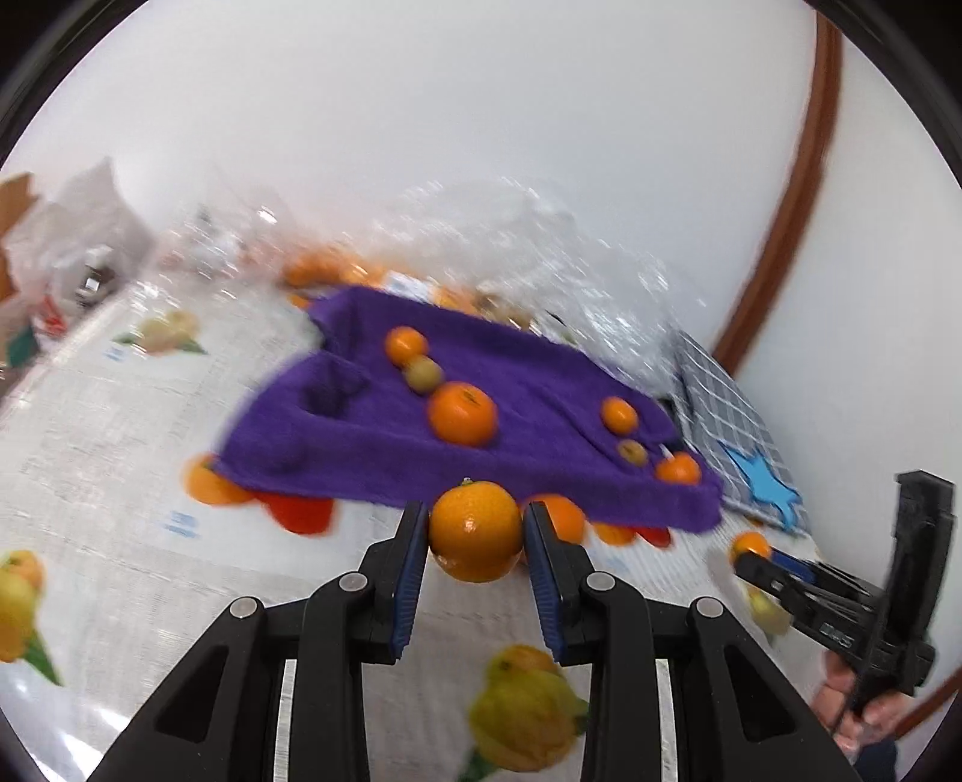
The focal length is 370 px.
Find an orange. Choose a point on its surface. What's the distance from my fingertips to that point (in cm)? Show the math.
Where the fingertips would meet: at (474, 513), depth ≈ 13.1 cm
Orange: at (462, 414), depth ≈ 22.2 cm
Forward = object depth - fingertip depth = 22.2 - 13.1 = 9.1 cm
Right of the fingertips ≈ -0.7 cm
Down from the fingertips ≈ -3.7 cm
Distance = √(forward² + right² + down²) = √(9.1² + (-0.7)² + (-3.7)²) = 9.8 cm
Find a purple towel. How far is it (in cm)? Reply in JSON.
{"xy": [338, 427], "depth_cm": 16.8}
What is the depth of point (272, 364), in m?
0.241
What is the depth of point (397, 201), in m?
0.388
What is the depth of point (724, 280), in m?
0.583
